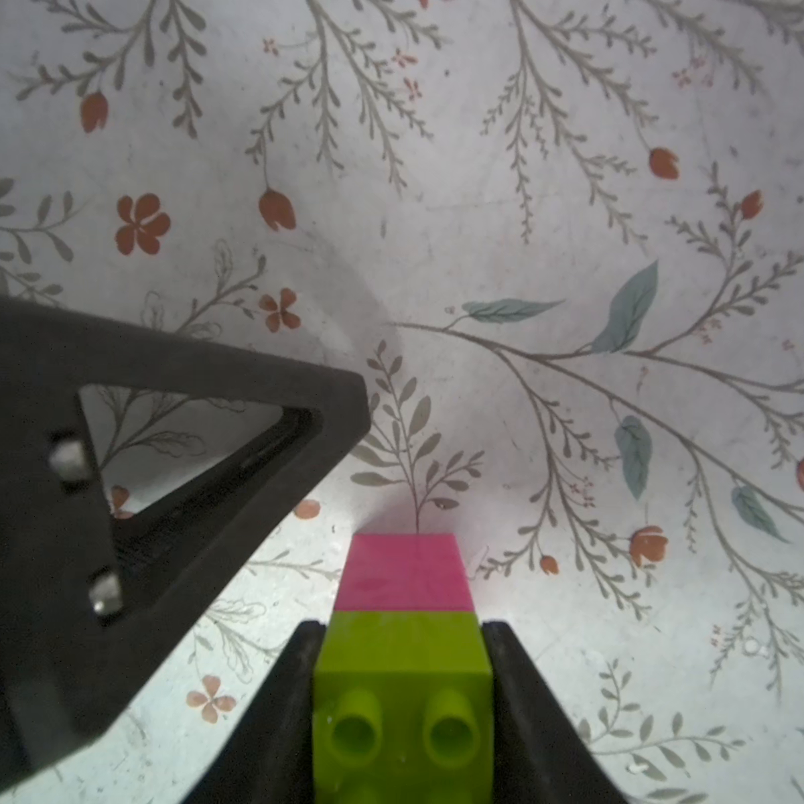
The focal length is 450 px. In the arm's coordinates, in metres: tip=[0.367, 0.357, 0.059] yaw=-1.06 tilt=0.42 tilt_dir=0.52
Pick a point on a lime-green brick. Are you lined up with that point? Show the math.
Lime-green brick: pixel (402, 668)
Where the gripper would land: (405, 649)
Offset right in the image ≈ -0.001 m
Offset up in the image ≈ 0.007 m (measured in the arm's xy plane; from this camera angle, the point appears below the landing spot)
Image right, in the arm's axes = (cos(yaw), sin(yaw)) = (cos(-1.06), sin(-1.06)) = (0.489, -0.872)
Image up, in the arm's axes = (-sin(yaw), cos(yaw)) = (0.872, 0.489)
Move = offset right × image right + offset up × image up = -0.001 × (0.489, -0.872) + 0.007 × (0.872, 0.489) = (0.006, 0.004) m
Target = tip + move = (0.367, 0.357) + (0.006, 0.004) = (0.373, 0.361) m
Distance to move = √(0.006² + 0.004²) = 0.007 m
Lined up (within 0.02 m)? 0.007 < 0.02, so yes
